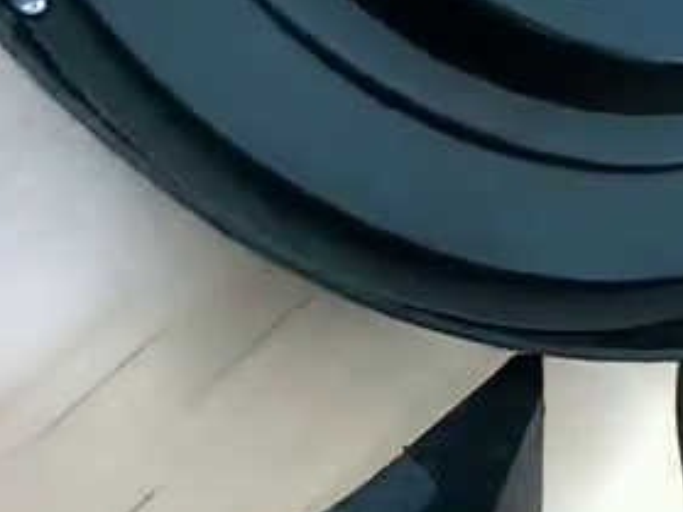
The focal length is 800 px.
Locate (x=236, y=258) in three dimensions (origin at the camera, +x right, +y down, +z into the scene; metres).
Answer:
(-0.016, 0.000, 0.137)

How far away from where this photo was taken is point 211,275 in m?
0.137

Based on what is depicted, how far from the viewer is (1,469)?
13.0 cm

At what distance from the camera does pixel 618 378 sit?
0.145 metres

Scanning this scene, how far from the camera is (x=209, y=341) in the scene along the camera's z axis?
13.6cm

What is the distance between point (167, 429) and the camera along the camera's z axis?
134 mm

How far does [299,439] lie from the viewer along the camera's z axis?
13.6cm

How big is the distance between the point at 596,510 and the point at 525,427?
80 millimetres

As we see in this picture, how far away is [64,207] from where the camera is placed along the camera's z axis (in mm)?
134

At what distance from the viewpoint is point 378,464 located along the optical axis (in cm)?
13.7

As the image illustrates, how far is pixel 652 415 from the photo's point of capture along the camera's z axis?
0.480 ft

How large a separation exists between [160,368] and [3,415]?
2.2 cm

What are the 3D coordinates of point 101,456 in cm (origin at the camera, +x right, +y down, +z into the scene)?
(-3.6, 3.1, 13.2)

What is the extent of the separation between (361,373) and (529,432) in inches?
2.47

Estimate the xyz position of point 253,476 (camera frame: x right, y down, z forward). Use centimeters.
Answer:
(-1.3, 3.6, 13.5)
